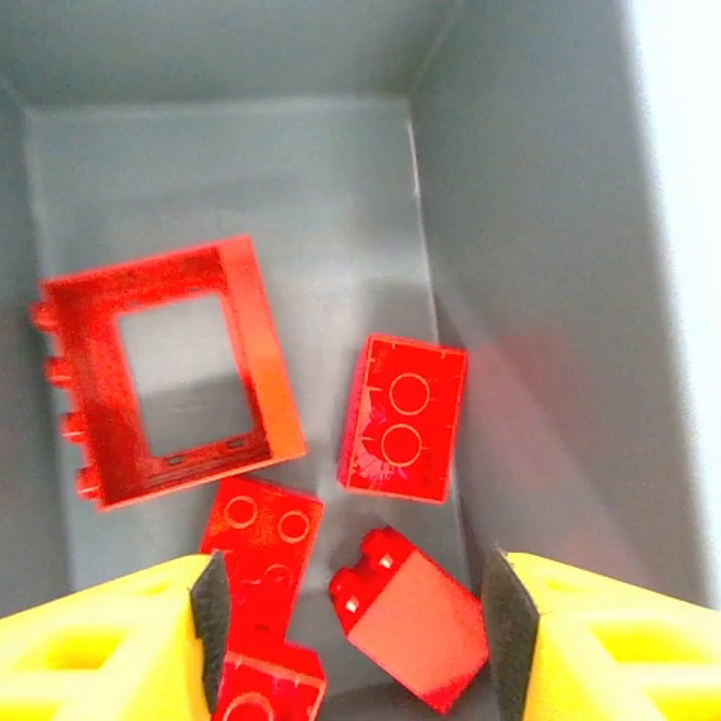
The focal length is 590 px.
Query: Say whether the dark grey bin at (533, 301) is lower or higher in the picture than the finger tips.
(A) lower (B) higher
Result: B
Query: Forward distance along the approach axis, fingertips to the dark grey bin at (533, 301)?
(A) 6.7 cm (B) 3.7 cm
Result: A
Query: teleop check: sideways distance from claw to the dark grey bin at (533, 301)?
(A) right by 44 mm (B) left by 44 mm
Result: A
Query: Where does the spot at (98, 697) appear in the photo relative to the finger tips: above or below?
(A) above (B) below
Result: B
